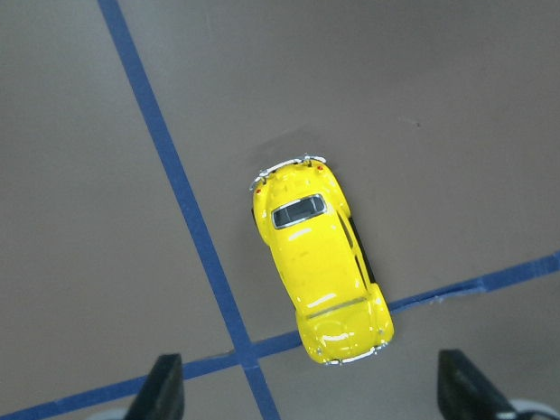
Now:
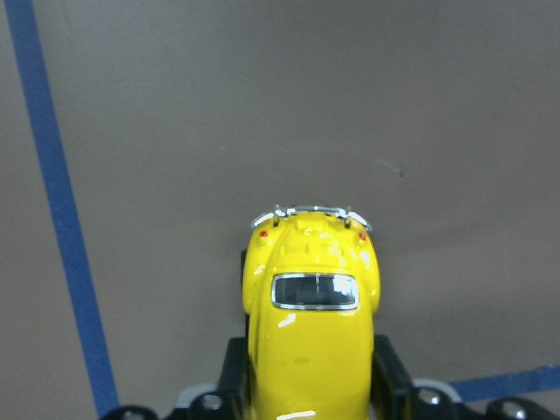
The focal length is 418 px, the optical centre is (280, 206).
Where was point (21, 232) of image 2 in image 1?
[158, 216]
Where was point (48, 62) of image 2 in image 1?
[158, 95]
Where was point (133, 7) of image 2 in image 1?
[209, 44]
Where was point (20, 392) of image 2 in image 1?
[175, 331]
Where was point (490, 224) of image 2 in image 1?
[496, 148]
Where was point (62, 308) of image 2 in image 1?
[195, 265]
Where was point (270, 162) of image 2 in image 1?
[323, 133]
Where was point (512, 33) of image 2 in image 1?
[486, 3]
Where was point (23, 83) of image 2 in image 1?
[143, 112]
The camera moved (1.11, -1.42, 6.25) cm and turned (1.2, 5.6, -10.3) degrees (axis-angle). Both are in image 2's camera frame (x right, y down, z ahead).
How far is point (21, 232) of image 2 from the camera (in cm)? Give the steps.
In image 1: (158, 216)
Lens distortion: small
Corrected for the turn = (158, 216) rotated by (-1.2, -5.6, 10.3) degrees = (112, 199)
Disparity in x = 112 − 21 = 91 px
Pixels from centre = 112 − 280 = -168 px
Depth = (focal length × move right − pixels from centre × move ahead) / disparity = (418 × 1.11 − (-168) × 6.25) / 91 = (463.98 − (-1050)) / 91 = 1513.98 / 91 = 16.6 cm
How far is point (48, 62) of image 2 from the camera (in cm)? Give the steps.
In image 1: (158, 95)
Lens distortion: small
Corrected for the turn = (158, 95) rotated by (-1.2, -5.6, 10.3) degrees = (135, 77)
Disparity in x = 135 − 48 = 87 px
Pixels from centre = 135 − 280 = -145 px
Depth = (focal length × move right − pixels from centre × move ahead) / disparity = (418 × 1.11 − (-145) × 6.25) / 87 = (463.98 − (-906.25)) / 87 = 1370.23 / 87 = 15.7 cm
